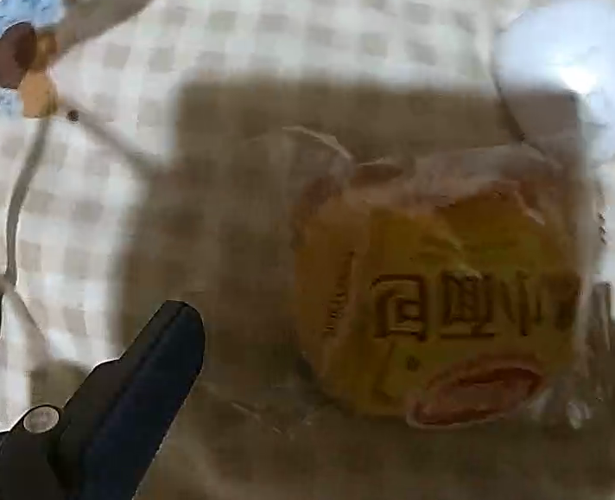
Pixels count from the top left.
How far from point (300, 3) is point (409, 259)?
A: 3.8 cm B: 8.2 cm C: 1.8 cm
B: 8.2 cm
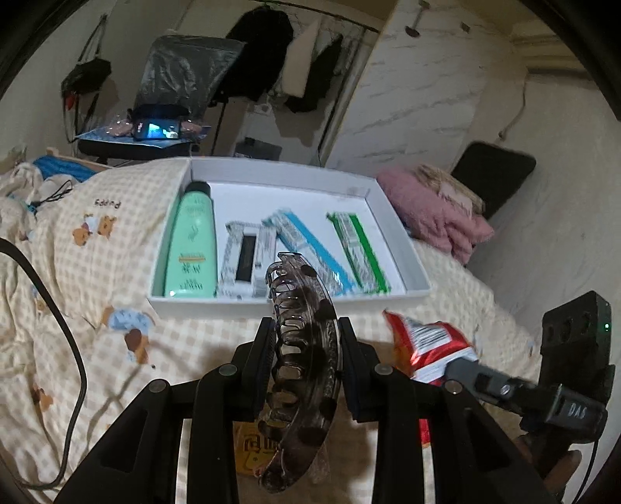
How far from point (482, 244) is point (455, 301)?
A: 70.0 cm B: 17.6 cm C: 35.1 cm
A: 70.0 cm
